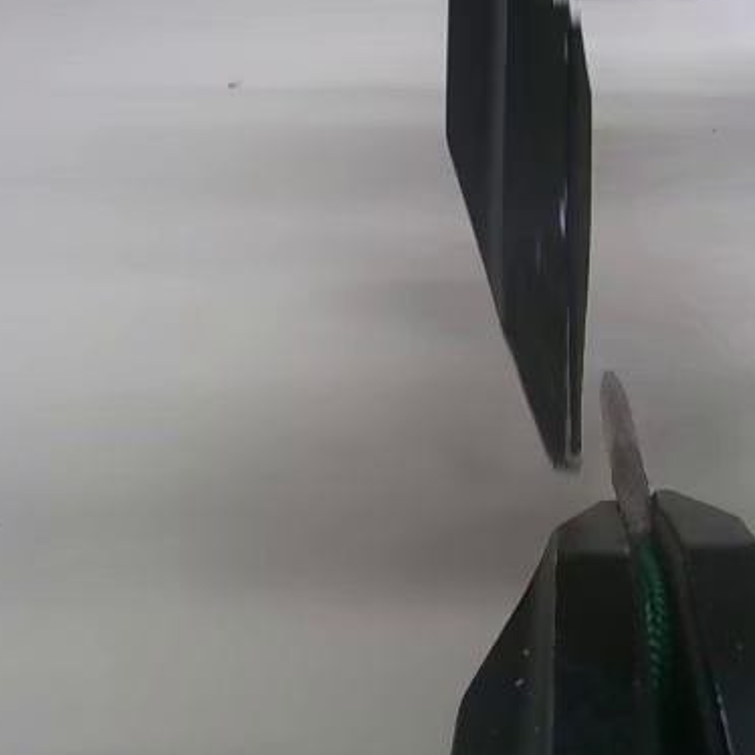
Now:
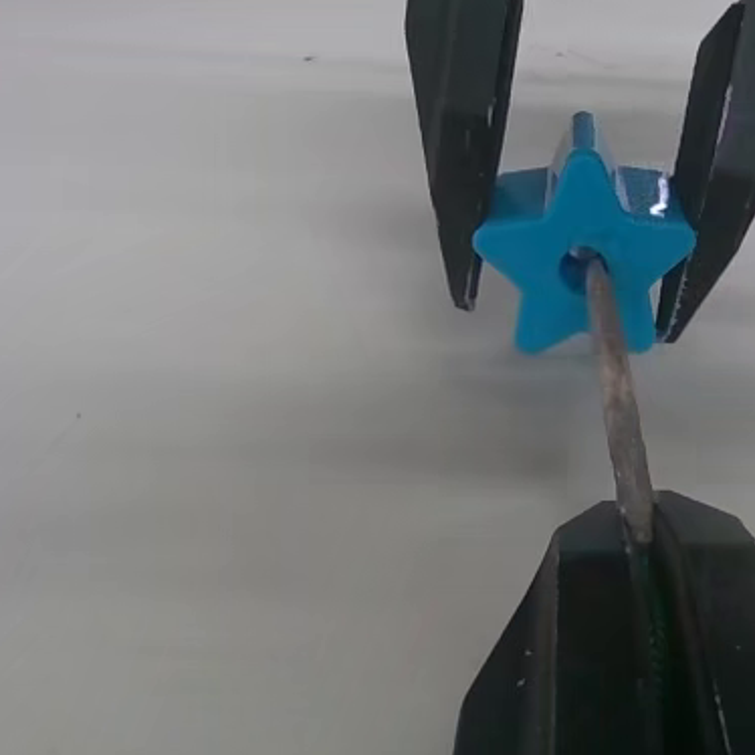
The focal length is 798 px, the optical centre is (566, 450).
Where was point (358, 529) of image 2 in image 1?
[311, 650]
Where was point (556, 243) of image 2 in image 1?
moved
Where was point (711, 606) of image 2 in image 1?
on the gripper
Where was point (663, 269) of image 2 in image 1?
moved
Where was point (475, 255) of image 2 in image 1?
moved
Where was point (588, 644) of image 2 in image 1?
on the gripper
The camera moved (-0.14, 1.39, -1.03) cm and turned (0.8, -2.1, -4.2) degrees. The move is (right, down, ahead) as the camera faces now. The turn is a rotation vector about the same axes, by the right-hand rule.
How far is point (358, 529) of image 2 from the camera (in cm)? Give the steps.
Match in image 1: (311, 650)
Lens distortion: small
Without the rotation = (311, 650) rotated by (-0.8, 2.1, 4.2) degrees = (328, 642)
Shift in y = 642 - 529 = 113 px
Pixels from centre = 642 - 450 = 192 px
Depth = (focal length · move down - pixels from centre · move ahead) / shift = (798 · 1.39 - 192 · (-1.03)) / 113 = (1109.22 - (-197.76)) / 113 = 1306.98 / 113 = 11.6 cm
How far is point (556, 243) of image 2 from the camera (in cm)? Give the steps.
Match in image 1: it moved, so can't triangulate
Depth ≈ 11.8 cm
